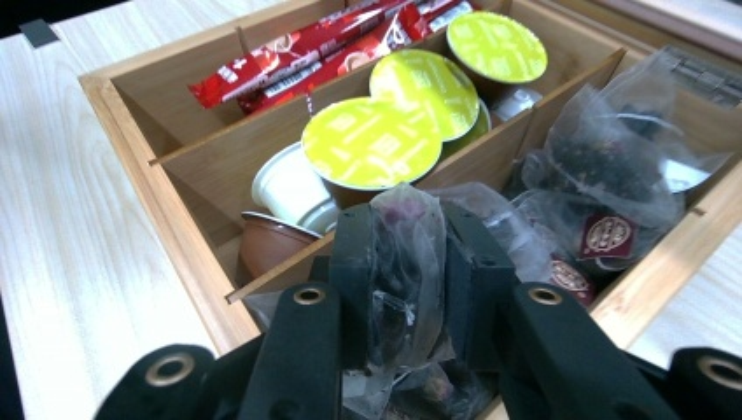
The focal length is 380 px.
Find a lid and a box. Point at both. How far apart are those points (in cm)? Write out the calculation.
Lid: at (496, 46), depth ≈ 18.8 cm
Box: at (195, 153), depth ≈ 15.2 cm
Offset in the image plane ≈ 14.5 cm
Depth offset = 18.8 − 15.2 = 3.6 cm
Straight-line distance = √(offset in the image plane² + depth offset²) = √(14.5² + 3.6²) = 14.9 cm
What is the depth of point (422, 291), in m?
0.084
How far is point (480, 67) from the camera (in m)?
0.179
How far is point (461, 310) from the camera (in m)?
0.078
